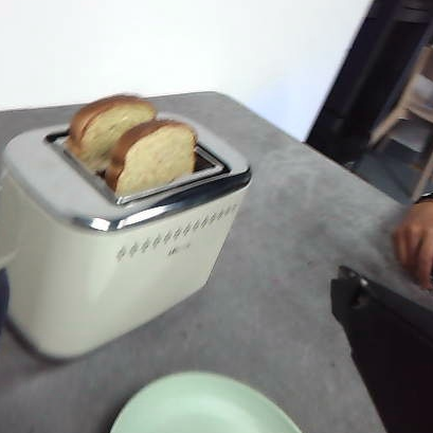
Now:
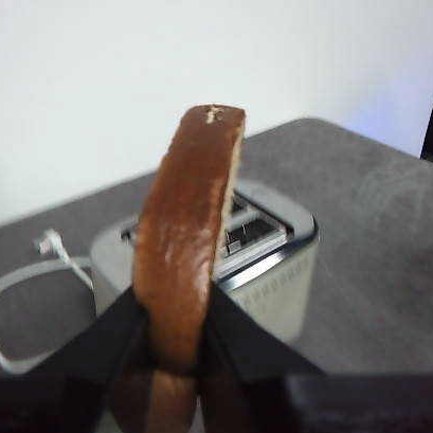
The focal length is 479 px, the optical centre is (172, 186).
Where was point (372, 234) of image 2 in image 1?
[270, 205]
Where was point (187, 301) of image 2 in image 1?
moved
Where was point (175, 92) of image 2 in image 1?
[97, 26]
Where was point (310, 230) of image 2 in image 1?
[244, 172]
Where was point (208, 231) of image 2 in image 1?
moved
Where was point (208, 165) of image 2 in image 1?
moved
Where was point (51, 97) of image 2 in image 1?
out of view
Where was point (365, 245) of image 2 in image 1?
[264, 213]
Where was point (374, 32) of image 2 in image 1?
[288, 25]
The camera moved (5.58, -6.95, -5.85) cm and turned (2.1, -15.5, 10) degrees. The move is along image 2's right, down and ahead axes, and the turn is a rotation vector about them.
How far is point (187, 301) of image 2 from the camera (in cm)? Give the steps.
Same point in image 1: it moved, so can't triangulate
Depth: about 9.7 cm
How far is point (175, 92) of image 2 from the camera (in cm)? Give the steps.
Same point in image 1: (97, 26)
Lens distortion: small
With the camera's turn undone = (97, 26) rotated by (-2.1, 15.5, -10) degrees = (202, 51)
Shift in y = 51 - 92 = -41 px
Pixels from centre = 51 - 186 = -135 px
Depth = (focal length * move down - pixels from centre * move ahead) / shift = (479 * (-6.95) - (-135) * (-5.85)) / (-41) = (-3329.05 - 789.75) / (-41) = -4118.8 / (-41) = 100.5 cm
